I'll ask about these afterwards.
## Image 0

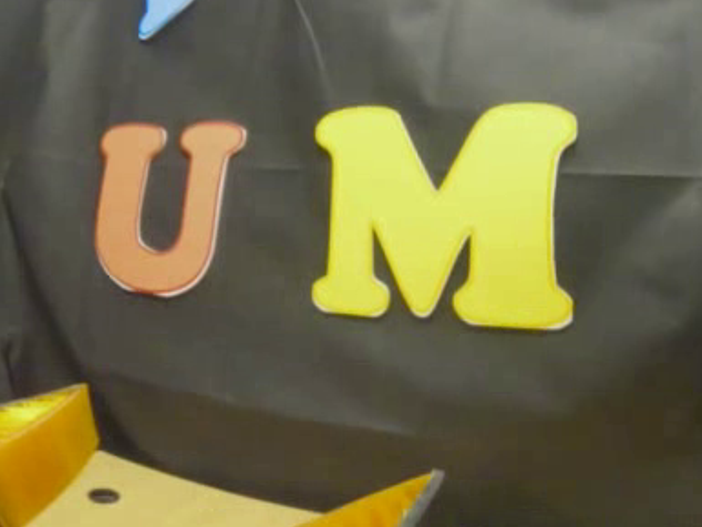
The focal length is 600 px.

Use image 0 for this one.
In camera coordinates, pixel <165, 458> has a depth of 104.8 cm.
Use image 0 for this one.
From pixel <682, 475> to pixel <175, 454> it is 85.7 cm.
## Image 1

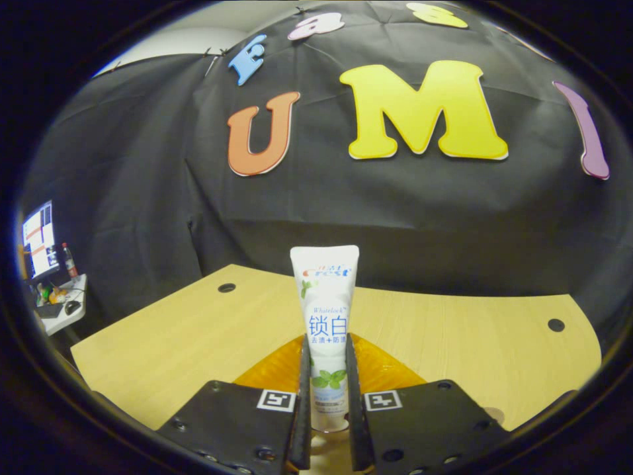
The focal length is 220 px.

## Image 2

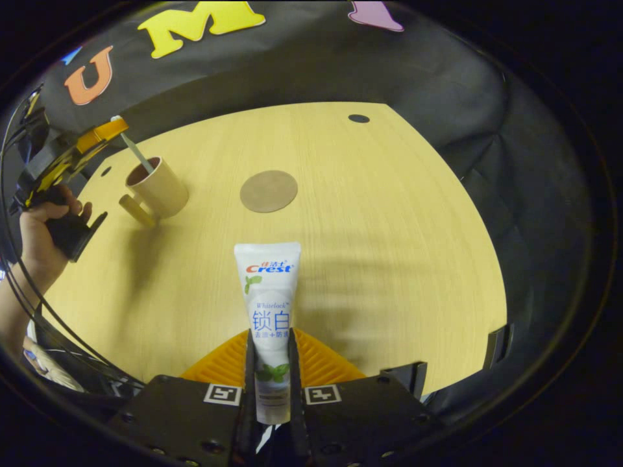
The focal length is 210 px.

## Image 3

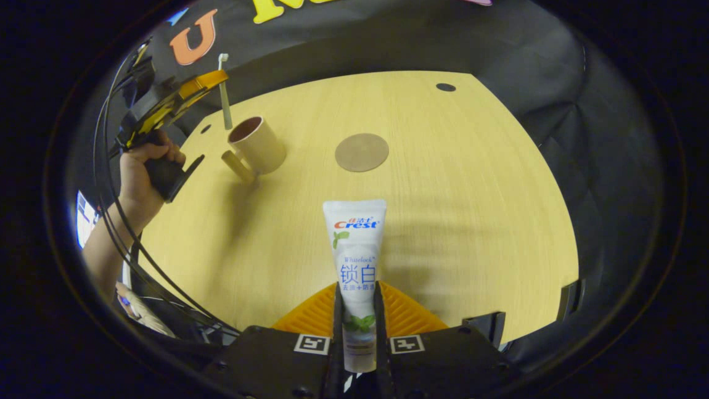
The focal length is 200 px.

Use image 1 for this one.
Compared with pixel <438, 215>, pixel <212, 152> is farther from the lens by 29.6 cm.
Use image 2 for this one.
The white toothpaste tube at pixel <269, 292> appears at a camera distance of 12.9 cm.
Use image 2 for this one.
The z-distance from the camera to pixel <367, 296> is 23.9 cm.
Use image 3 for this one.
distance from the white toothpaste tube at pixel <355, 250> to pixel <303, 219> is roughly 17.9 cm
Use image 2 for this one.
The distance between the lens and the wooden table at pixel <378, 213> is 30.3 cm.
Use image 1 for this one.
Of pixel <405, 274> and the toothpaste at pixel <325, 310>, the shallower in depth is the toothpaste at pixel <325, 310>.
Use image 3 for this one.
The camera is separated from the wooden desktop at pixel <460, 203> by 25.9 cm.
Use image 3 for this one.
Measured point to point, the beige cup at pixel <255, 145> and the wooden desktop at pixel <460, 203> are 34.1 cm apart.
